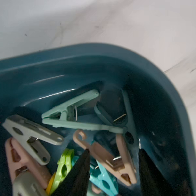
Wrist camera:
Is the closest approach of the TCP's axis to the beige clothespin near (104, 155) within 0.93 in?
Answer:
yes
